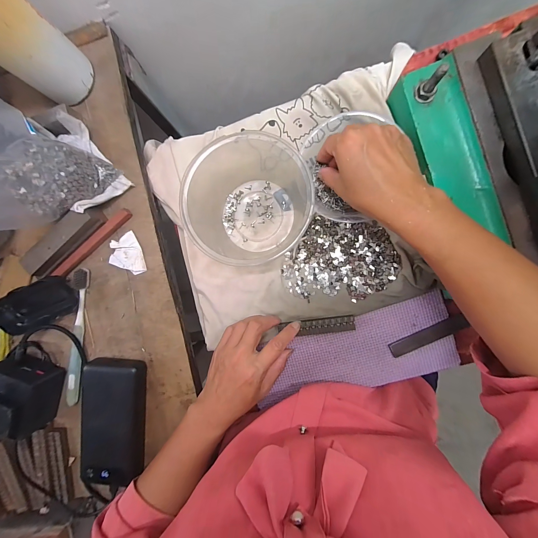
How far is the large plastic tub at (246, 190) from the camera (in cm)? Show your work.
Edge pixels: (246, 130), (246, 266)
True size across the line of sight ≈ 16.9 cm
Size in the image = 266 - 130 = 136 px
Focal length ≈ 250 px
Depth = focal length × true size / size in the image = 250 × 16.9 / 136 = 31.1 cm
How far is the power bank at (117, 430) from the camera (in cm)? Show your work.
Edge pixels: (114, 357), (111, 486)
True size across the line of sight ≈ 16.4 cm
Size in the image = √((114 - 111)² + (486 - 357)²) = 129 px
Depth = focal length × true size / size in the image = 250 × 16.4 / 129 = 31.8 cm
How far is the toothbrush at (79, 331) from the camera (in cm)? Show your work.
Edge pixels: (79, 268), (74, 404)
True size across the line of sight ≈ 18.0 cm
Size in the image = √((79 - 74)² + (404 - 268)²) = 136 px
Depth = focal length × true size / size in the image = 250 × 18.0 / 136 = 33.1 cm
